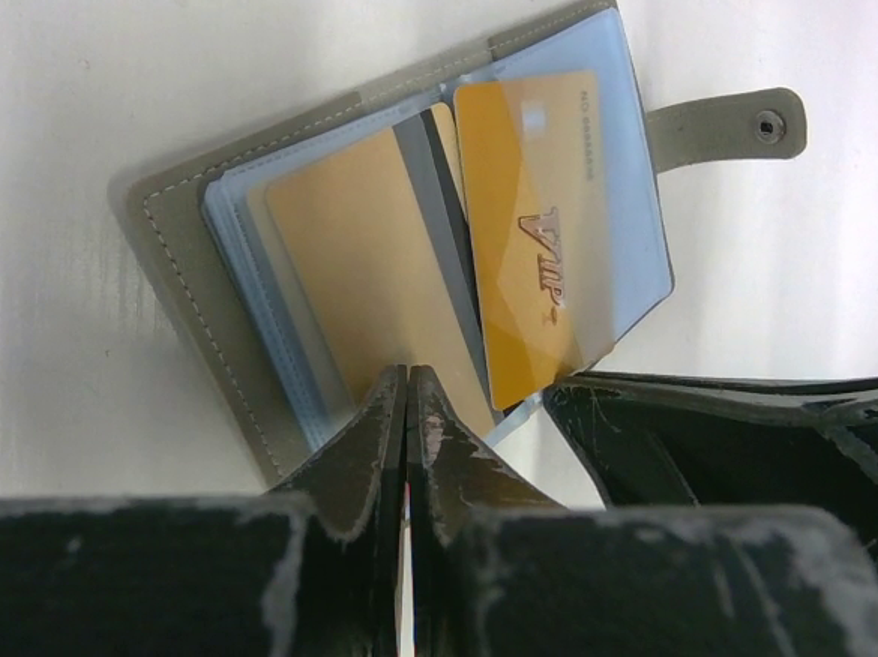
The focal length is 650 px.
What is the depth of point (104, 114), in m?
0.12
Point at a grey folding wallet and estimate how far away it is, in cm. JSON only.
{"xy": [748, 125], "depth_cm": 19.7}
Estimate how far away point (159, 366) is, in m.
0.13
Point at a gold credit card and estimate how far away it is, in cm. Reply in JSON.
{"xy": [345, 207], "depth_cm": 13.8}
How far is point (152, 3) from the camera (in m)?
0.12
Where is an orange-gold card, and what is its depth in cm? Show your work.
Pixel: (530, 150)
Endpoints: (523, 79), (557, 379)
Size in pixels = sqrt((557 - 523)^2 + (379 - 79)^2) = 302 px
True size: about 8.3 cm
Depth = focal length * true size / size in pixels = 650 * 8.3 / 302 = 17.9 cm
